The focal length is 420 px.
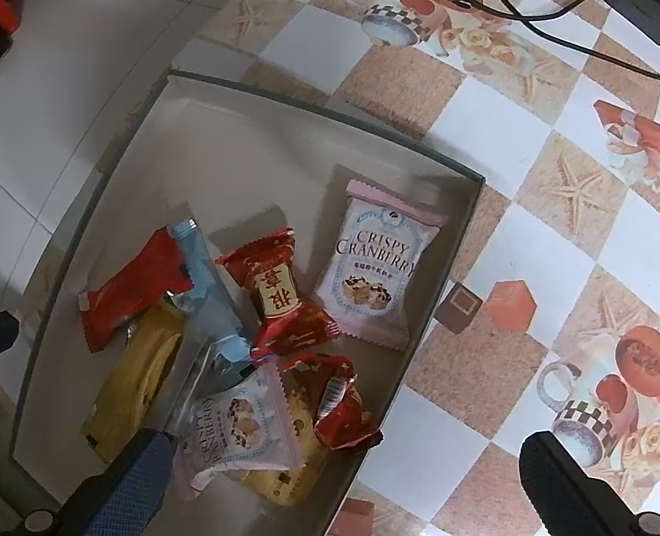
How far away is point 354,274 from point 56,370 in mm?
213

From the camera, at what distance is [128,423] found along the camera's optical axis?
0.659 feet

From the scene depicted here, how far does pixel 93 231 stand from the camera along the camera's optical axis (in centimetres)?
24.0

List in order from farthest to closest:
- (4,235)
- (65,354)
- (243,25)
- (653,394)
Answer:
(4,235) → (243,25) → (65,354) → (653,394)

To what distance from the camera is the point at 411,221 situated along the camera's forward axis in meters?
0.221

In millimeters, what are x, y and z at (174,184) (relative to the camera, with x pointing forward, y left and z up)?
(257, 101, 56)

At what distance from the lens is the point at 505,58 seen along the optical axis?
252 millimetres

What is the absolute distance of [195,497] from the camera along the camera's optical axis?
20.1cm

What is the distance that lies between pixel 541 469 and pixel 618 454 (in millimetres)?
186

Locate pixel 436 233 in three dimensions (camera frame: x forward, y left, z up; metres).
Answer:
(0.221, -0.057, 0.019)

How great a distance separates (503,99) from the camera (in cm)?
24.7

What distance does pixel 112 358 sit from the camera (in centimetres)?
24.1

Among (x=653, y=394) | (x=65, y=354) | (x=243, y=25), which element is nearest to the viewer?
(x=653, y=394)

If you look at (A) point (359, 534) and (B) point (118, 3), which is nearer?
(A) point (359, 534)

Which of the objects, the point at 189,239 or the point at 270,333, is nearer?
the point at 270,333

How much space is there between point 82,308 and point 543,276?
0.951 feet

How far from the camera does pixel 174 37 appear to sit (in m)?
0.990

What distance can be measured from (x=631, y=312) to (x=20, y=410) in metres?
0.406

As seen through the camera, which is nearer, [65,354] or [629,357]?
[629,357]

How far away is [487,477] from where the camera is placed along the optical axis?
8.30 inches

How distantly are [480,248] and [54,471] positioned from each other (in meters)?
0.327

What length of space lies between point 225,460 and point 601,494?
174mm

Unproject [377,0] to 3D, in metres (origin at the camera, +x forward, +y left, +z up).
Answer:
(0.271, -0.034, 0.205)
